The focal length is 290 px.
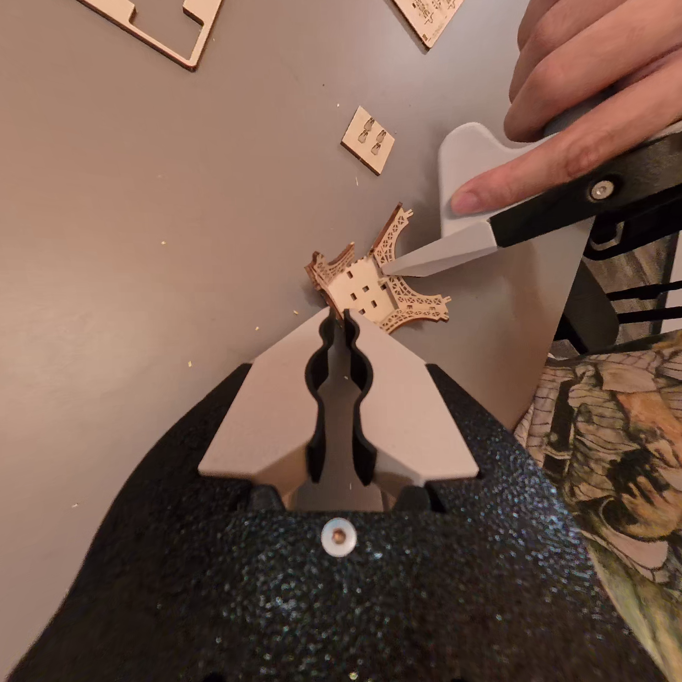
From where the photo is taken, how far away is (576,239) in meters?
0.317

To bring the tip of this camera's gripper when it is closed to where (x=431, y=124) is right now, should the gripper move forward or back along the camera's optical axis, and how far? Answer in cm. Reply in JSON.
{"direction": "forward", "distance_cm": 6.9}

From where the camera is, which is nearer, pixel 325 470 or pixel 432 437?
pixel 432 437

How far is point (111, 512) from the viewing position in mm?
62

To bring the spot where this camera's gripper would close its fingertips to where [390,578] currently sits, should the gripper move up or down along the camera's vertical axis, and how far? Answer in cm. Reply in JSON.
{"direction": "down", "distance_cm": 5.2}

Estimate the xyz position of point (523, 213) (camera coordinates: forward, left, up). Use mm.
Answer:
(119, -76, 53)

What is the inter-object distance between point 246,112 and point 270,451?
17.7cm

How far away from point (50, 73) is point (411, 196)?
7.62 inches

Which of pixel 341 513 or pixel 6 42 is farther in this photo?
pixel 6 42

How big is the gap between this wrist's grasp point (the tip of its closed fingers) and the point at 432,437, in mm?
92

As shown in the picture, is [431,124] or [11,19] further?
[431,124]

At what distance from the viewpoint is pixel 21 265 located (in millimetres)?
111

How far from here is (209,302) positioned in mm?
141

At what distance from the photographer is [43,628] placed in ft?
0.351

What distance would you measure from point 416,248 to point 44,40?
206 millimetres

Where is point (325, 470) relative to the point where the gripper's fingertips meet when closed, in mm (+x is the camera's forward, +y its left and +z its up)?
(11, 9, -88)

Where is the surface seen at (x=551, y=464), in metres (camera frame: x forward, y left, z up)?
(0.224, -0.165, -0.096)

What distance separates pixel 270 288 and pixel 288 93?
11.8 cm

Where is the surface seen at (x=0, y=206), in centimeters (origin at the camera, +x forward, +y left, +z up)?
(10.9, 13.0, 5.1)

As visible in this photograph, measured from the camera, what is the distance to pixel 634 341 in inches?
10.02

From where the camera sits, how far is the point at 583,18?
3.93 inches

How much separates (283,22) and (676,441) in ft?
1.151

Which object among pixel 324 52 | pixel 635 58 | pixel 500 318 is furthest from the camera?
pixel 500 318

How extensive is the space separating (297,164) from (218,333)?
10.9 centimetres

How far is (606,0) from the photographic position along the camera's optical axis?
9.5 centimetres

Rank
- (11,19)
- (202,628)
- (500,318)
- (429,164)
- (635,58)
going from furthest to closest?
(500,318) → (429,164) → (11,19) → (635,58) → (202,628)

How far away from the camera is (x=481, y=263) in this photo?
0.785 feet
